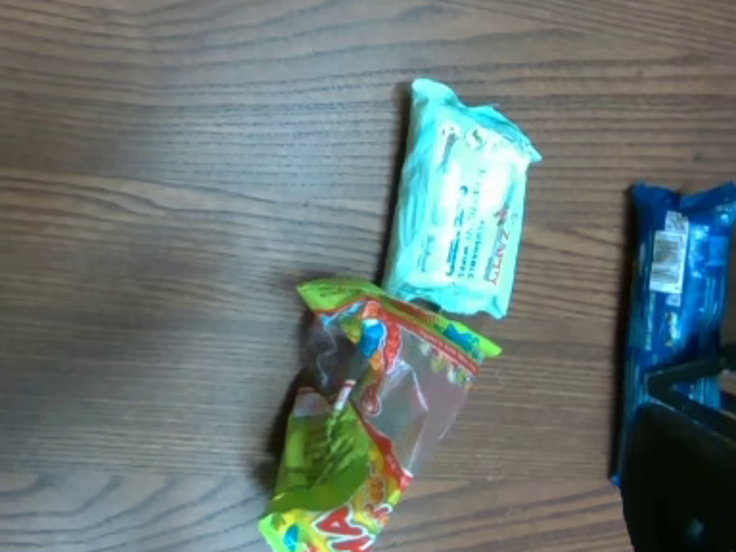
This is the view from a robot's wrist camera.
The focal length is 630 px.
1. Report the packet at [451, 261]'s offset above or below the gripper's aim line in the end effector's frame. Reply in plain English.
The up/down move of the end effector in its own frame that lines it up with the packet at [451, 261] is 3.9 inches down.
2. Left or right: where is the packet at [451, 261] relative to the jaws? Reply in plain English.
To grasp the packet at [451, 261], the jaws have to slide right.
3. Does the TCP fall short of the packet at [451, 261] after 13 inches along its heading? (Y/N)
N.
